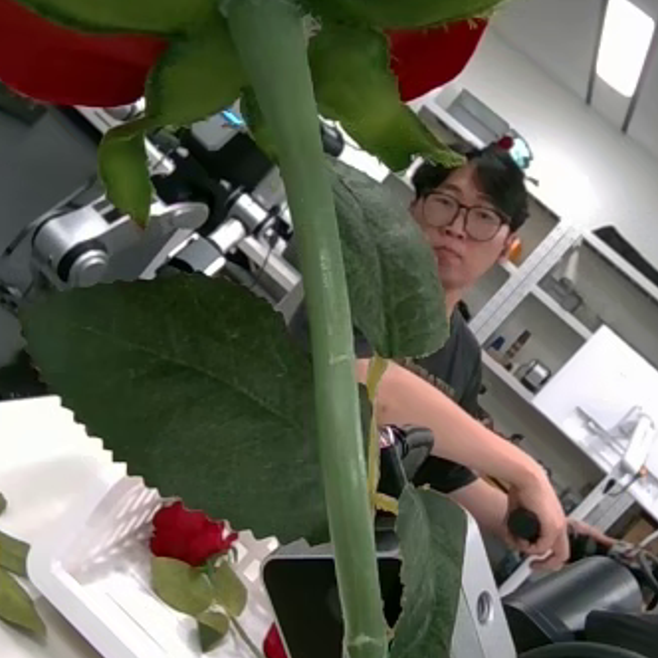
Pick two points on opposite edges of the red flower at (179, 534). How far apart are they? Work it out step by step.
True size ≈ 6.7 cm
Opposite edges: (153, 522), (218, 552)
Size in the image = sqrt((218 - 153)^2 + (552 - 522)^2) = 72 px
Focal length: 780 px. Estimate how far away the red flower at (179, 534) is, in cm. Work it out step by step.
Distance = focal length * true size / size in the image = 780 * 6.7 / 72 = 72.6 cm
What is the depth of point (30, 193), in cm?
397.8
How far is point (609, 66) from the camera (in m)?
4.881
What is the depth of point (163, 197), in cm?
215.6
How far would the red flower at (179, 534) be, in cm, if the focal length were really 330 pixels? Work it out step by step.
Distance = focal length * true size / size in the image = 330 * 6.7 / 72 = 30.7 cm
